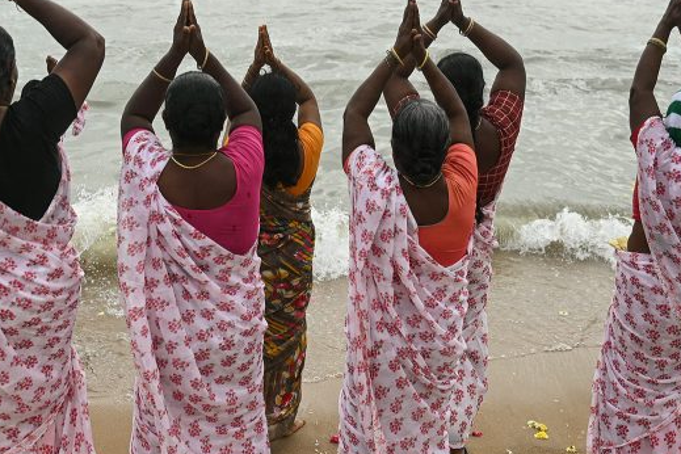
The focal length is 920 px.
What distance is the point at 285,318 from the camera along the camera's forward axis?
3810 mm

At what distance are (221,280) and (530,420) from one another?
2.15 m

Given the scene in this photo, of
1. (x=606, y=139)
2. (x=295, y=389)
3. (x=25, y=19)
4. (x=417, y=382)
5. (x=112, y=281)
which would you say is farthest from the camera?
(x=25, y=19)

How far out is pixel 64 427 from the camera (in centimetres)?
306

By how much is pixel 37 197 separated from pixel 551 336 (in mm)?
3557

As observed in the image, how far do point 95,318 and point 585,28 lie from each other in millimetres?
9253

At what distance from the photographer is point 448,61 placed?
3542 mm

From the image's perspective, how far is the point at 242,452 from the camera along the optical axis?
3.17 meters

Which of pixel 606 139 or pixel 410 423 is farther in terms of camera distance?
pixel 606 139

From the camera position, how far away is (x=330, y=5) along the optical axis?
13198 mm

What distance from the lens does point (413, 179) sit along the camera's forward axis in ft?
9.56

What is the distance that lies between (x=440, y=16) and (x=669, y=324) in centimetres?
144

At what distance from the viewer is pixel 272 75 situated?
345 centimetres

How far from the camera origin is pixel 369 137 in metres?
3.04

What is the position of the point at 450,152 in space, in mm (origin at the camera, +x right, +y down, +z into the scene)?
(354, -242, 3002)

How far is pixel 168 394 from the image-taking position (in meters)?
3.05

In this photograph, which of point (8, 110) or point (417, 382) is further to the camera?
point (417, 382)

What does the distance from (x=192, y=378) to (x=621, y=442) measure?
1760 millimetres

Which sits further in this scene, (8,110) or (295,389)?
(295,389)

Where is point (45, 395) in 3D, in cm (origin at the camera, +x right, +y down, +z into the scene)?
(-95, 54, 293)

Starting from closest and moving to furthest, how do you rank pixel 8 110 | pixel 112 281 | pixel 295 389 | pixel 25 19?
pixel 8 110, pixel 295 389, pixel 112 281, pixel 25 19

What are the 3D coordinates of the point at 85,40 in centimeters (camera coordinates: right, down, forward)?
(-78, -57, 271)

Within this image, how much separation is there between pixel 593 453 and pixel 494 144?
4.28ft
